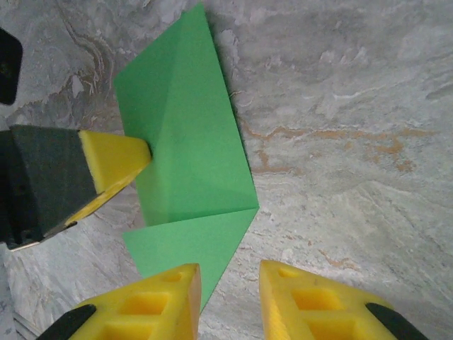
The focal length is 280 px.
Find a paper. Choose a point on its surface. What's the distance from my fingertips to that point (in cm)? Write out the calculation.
Where the fingertips would meet: at (230, 275), depth: about 9.3 cm
Paper: at (197, 195), depth: about 15.5 cm
Ahead = object depth - fingertip depth = 15.5 - 9.3 = 6.2 cm
Right of the fingertips: about -1.8 cm
Down from the fingertips: about -2.2 cm
Total distance = sqrt(ahead^2 + right^2 + down^2) = sqrt(6.2^2 + (-1.8)^2 + (-2.2)^2) = 6.8 cm
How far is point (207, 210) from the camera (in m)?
0.152
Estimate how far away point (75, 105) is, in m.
0.241
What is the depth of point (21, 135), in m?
0.141
